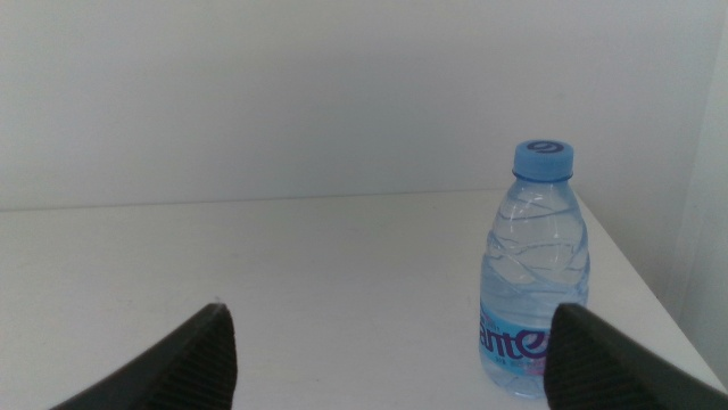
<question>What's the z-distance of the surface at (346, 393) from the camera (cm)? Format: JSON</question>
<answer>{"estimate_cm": 34.8}</answer>
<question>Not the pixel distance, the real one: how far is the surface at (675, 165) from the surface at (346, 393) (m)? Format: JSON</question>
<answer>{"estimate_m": 0.501}</answer>
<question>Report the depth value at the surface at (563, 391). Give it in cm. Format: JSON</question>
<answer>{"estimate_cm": 10.9}</answer>
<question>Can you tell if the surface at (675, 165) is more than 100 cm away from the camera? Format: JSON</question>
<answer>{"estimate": false}</answer>
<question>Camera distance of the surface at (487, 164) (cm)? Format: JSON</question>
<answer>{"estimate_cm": 63.0}</answer>
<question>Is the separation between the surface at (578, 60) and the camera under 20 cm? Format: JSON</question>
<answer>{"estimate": false}</answer>
